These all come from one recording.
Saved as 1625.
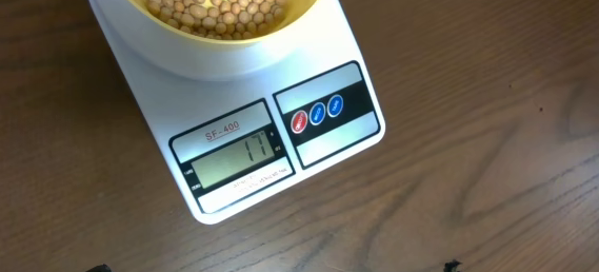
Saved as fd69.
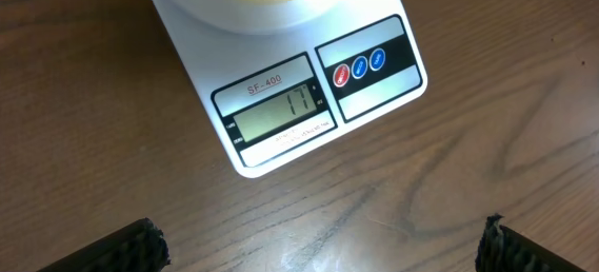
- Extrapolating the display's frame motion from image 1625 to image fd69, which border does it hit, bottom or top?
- top
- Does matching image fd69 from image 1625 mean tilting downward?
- yes
